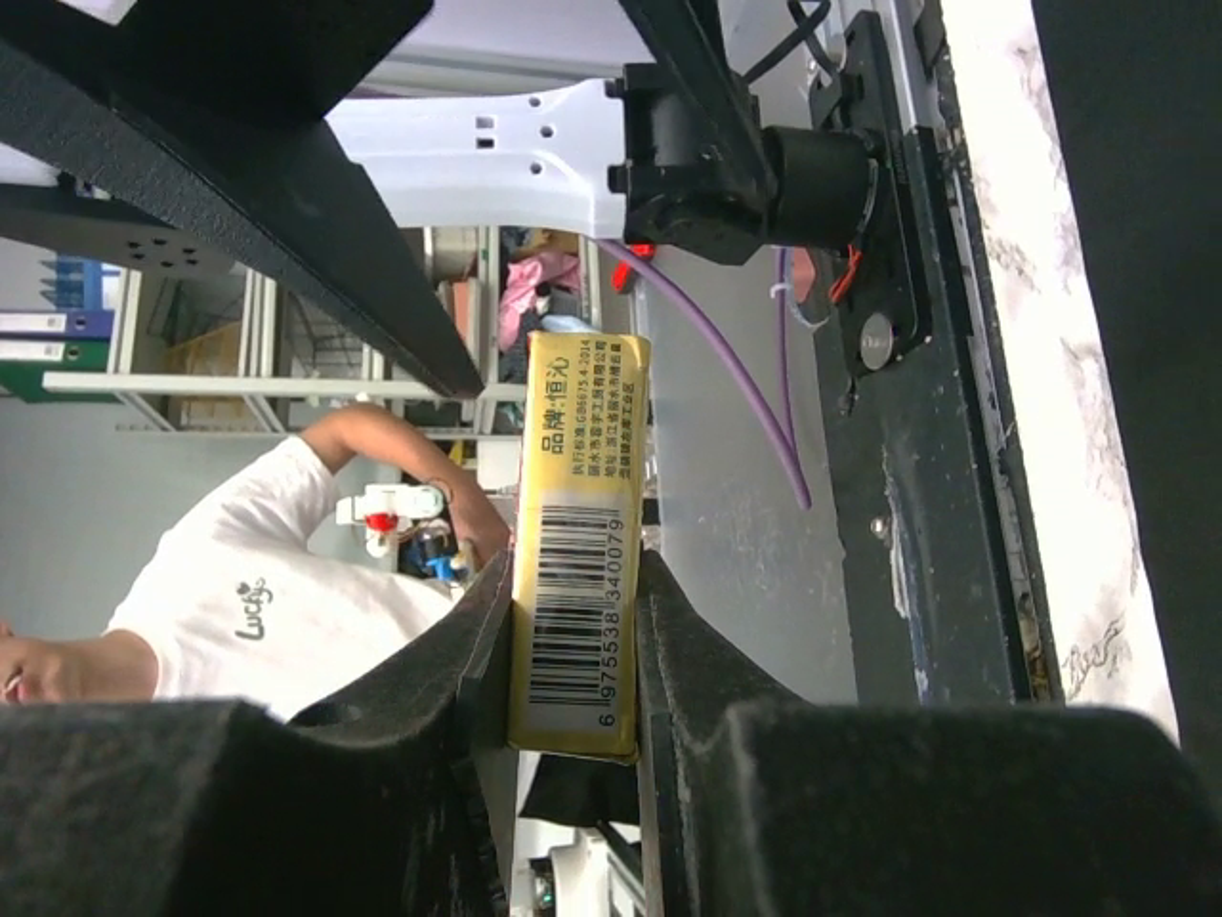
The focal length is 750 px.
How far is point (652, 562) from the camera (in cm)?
13.1
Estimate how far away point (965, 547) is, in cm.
34.8
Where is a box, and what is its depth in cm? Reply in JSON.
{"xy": [587, 390], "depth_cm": 11.8}
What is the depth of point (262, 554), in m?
1.049
